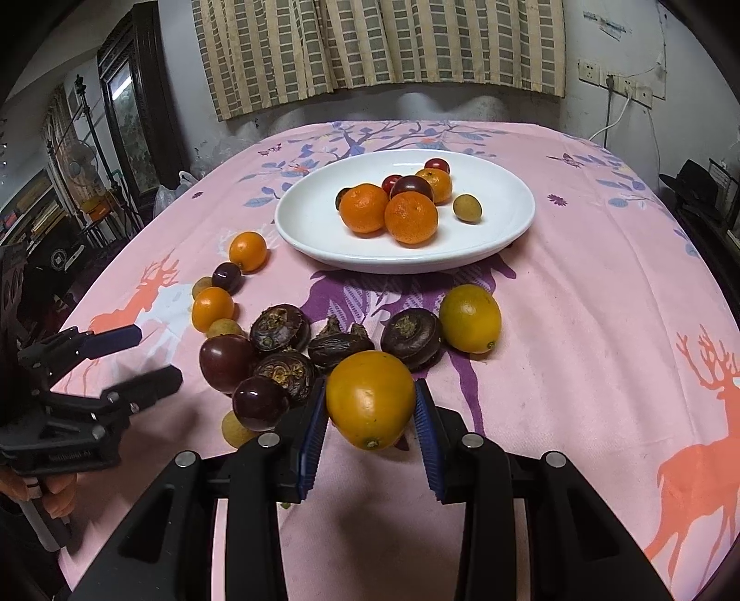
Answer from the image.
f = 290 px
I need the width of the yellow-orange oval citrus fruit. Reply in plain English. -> The yellow-orange oval citrus fruit measures 4 cm across.
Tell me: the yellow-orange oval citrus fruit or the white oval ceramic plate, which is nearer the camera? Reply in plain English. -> Measured from the camera, the closer of the yellow-orange oval citrus fruit and the white oval ceramic plate is the yellow-orange oval citrus fruit.
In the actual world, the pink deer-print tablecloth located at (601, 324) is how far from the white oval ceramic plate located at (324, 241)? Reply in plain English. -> The vector from the pink deer-print tablecloth to the white oval ceramic plate has a length of 24 cm.
